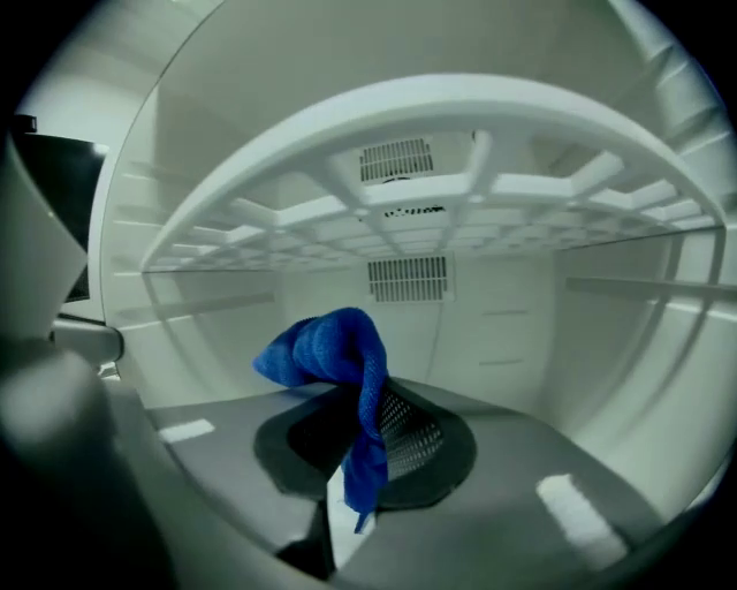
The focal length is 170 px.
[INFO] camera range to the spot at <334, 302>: 22.1 cm
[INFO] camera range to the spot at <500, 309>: 16.7 cm
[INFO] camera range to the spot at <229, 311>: 15.7 cm
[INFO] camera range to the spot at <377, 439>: 8.9 cm
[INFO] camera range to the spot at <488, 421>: 5.1 cm
